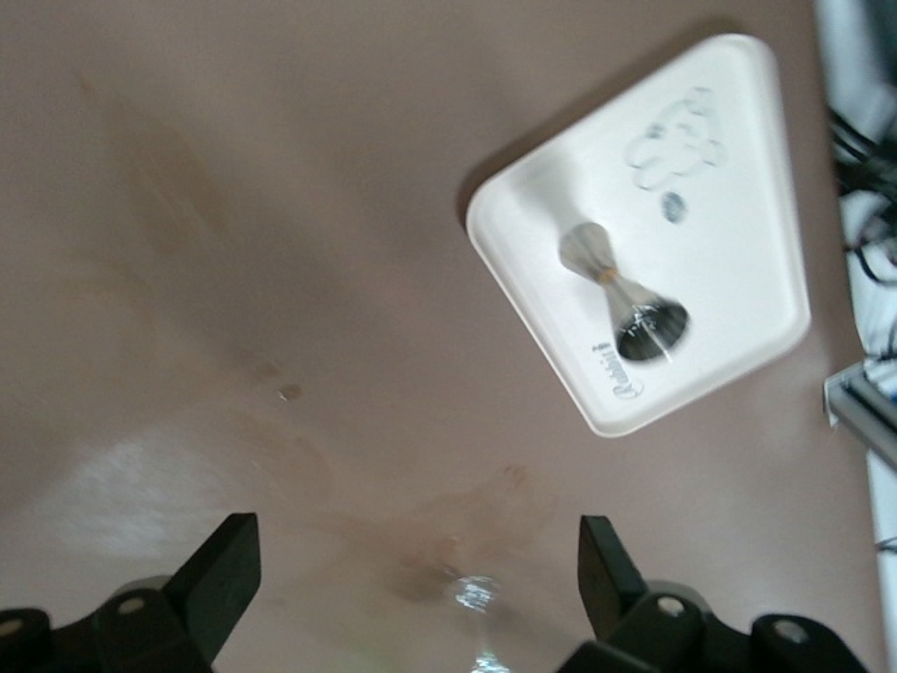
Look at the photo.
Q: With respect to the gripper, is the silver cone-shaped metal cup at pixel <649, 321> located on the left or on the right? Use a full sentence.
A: The silver cone-shaped metal cup at pixel <649, 321> lies to the gripper's right.
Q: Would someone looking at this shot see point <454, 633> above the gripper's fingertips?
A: No.
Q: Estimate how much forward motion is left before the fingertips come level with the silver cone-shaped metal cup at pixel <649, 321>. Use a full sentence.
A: Ignoring sideways offset, the silver cone-shaped metal cup at pixel <649, 321> is ahead of the fingertips along the gripper's pointing direction by 15.7 cm.
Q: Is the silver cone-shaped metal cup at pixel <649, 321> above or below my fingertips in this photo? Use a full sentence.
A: The silver cone-shaped metal cup at pixel <649, 321> appears above the fingertips in the photo.
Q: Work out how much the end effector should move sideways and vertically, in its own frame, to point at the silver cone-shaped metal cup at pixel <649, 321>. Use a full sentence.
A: Move the gripper 12.4 cm to the right and 6.1 cm up.
